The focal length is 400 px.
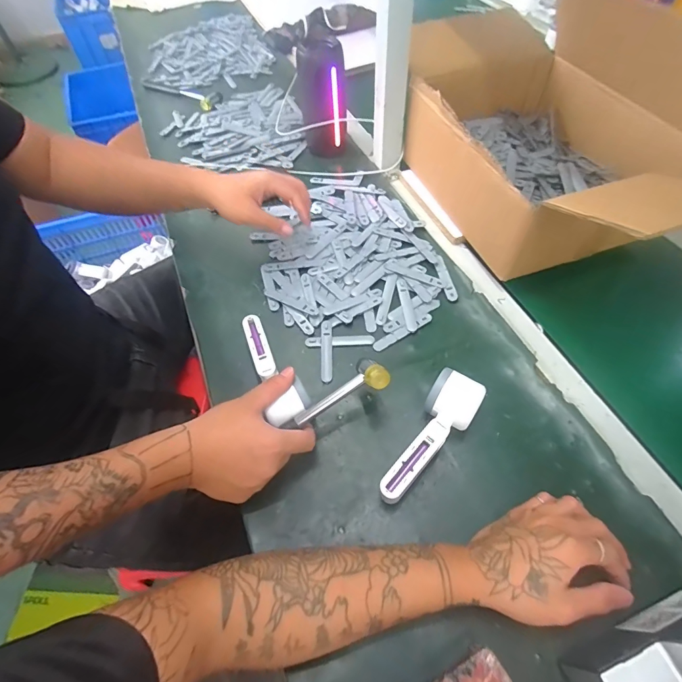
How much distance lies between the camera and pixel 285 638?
12.81 inches

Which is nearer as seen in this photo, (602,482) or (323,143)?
(602,482)

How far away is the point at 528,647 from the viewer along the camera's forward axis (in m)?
0.366

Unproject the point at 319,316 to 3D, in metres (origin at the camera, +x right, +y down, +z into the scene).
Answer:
(-0.031, -0.035, 0.579)

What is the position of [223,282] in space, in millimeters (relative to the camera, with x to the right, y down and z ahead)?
(-184, -92, 626)

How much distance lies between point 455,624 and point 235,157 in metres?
0.836

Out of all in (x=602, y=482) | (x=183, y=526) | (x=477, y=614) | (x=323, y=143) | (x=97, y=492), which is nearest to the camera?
(x=97, y=492)

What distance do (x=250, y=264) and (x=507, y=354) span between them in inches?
16.25

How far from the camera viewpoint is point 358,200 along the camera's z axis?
713 millimetres

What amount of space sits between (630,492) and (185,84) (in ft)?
4.085

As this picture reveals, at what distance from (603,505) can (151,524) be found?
20.42 inches

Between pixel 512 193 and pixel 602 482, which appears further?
pixel 512 193

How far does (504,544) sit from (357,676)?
178 millimetres

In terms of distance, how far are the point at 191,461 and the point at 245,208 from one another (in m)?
0.348

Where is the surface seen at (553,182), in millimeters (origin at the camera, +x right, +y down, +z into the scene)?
(334, -250, 629)

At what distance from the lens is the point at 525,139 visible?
28.31 inches

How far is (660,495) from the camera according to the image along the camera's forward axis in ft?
1.397

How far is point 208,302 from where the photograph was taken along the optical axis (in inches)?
23.89

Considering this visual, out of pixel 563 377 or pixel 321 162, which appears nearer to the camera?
pixel 563 377

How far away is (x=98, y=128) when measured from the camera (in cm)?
175.8

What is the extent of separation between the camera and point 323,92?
720 millimetres

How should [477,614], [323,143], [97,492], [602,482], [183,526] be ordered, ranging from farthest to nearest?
[323,143] → [183,526] → [602,482] → [477,614] → [97,492]

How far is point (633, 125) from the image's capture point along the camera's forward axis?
0.573m
